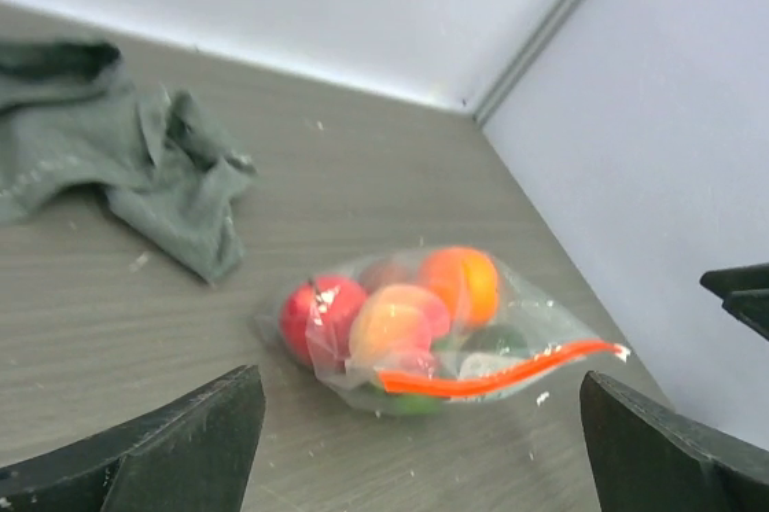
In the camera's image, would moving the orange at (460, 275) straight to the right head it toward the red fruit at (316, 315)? no
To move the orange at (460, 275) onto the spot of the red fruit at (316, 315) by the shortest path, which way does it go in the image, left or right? left
